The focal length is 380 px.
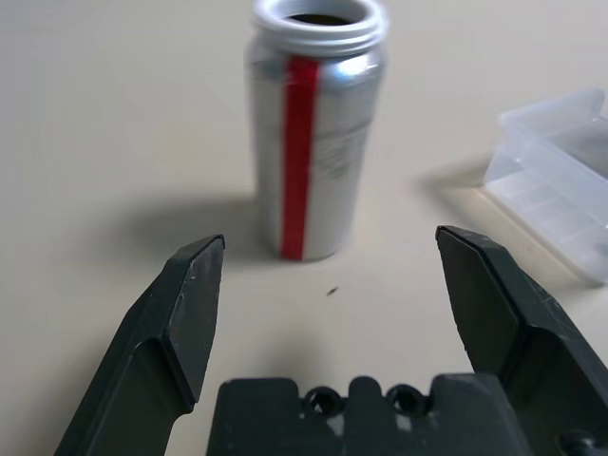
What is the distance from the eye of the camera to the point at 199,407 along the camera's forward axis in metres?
0.141

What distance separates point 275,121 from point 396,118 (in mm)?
177

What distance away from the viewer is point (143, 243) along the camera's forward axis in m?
0.192

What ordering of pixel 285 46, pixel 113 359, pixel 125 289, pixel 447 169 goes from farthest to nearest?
pixel 447 169, pixel 125 289, pixel 285 46, pixel 113 359

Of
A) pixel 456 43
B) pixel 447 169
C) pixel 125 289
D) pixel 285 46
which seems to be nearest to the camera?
pixel 285 46

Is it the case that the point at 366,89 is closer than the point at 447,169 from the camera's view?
Yes

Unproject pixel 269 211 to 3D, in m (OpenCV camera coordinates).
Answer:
(-0.018, -0.009, 0.177)

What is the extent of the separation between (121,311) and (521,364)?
0.155 metres

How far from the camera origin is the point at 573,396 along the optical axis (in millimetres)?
66

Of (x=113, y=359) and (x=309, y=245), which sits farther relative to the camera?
(x=309, y=245)

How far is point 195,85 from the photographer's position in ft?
0.997

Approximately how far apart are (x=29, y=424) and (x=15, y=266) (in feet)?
0.260

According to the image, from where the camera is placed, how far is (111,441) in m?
0.063

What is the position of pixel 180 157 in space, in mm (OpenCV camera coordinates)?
(-82, -47, 241)

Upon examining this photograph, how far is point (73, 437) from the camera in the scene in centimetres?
5.9

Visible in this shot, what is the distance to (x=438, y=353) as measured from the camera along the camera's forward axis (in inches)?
6.36

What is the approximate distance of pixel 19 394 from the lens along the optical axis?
0.141 meters

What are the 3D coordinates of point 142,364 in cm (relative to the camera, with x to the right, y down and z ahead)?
(-3.3, 2.7, 7.4)

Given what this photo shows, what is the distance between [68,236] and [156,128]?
0.102m

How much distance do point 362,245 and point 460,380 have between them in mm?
139

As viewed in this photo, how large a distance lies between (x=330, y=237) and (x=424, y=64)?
26.2 centimetres

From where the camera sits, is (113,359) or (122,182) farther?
(122,182)

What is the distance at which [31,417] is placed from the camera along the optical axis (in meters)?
0.136
